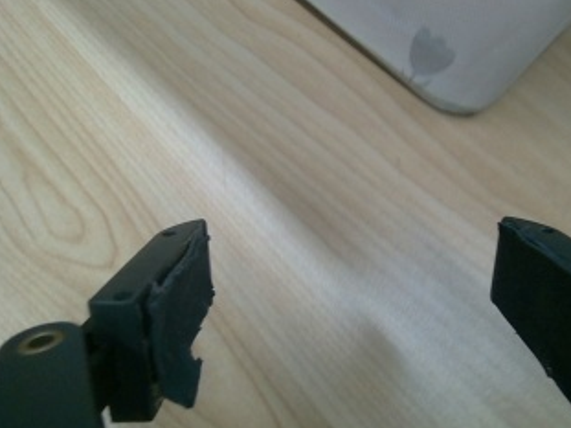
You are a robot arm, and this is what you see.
depth from camera for pixel (347, 59)
Answer:
17.7 centimeters.
how much behind pixel (509, 28) is pixel (538, 195)
Answer:
2.3 centimeters.
Estimate the distance from the camera to pixel (346, 186).
Answer:
14.9 centimeters.
what depth is pixel (116, 169) at
Answer:
14.1 centimeters.
What's the camera depth reading for pixel (272, 30)?
Answer:
17.9 centimeters.
What's the camera depth reading for pixel (278, 214)?
Answer:
14.2 centimeters.
Using depth, how far is pixel (509, 28) from pixel (538, 195)?
Answer:
6.8 centimeters.
